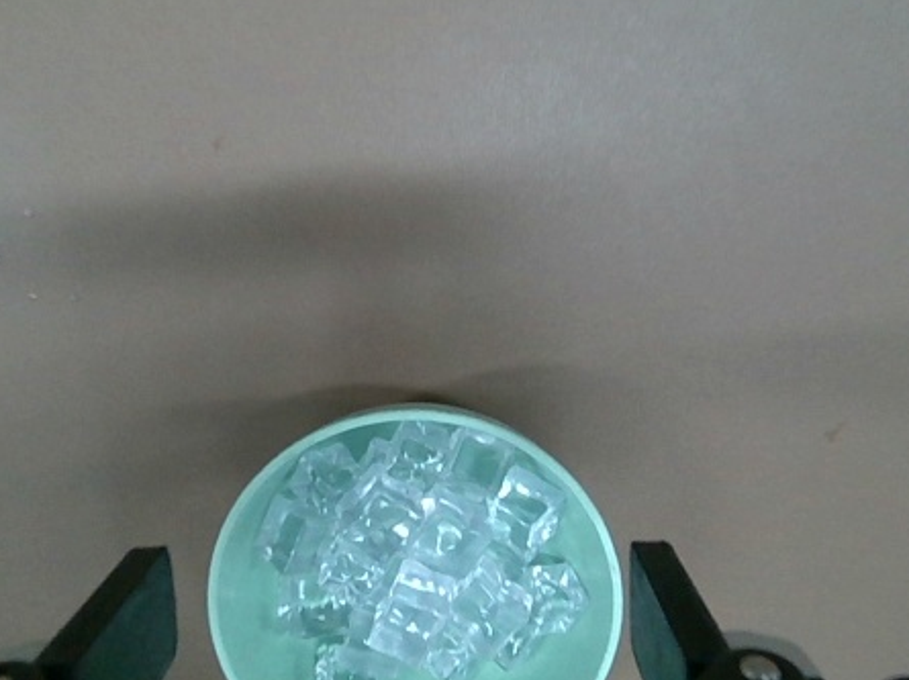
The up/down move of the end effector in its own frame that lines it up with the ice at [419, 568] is 58mm down.
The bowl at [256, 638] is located 139mm from the end effector's fingertips.
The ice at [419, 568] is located 125mm from the end effector's fingertips.
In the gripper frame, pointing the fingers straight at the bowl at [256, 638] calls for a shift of 57mm to the left and 79mm down.
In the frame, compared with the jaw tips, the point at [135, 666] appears lower.
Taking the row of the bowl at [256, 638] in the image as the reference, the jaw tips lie above it.
